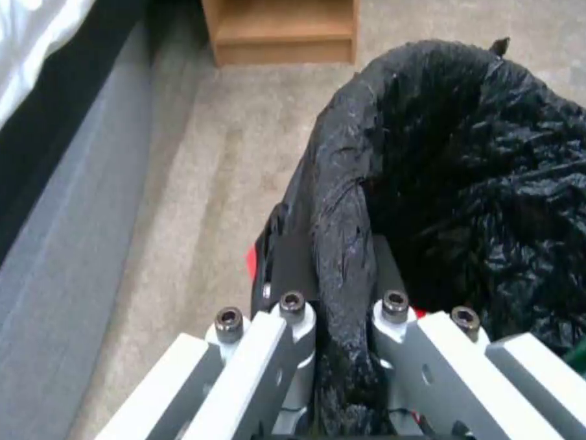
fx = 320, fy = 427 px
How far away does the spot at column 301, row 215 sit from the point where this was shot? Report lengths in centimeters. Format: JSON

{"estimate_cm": 13.3}

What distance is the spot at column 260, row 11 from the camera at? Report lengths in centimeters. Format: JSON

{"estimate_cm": 91.4}

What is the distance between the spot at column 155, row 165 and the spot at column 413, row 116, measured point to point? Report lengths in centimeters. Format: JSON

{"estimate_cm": 70.3}

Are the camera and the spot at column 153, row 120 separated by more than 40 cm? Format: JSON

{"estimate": true}

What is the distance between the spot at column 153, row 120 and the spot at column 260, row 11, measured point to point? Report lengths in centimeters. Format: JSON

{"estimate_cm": 37.8}

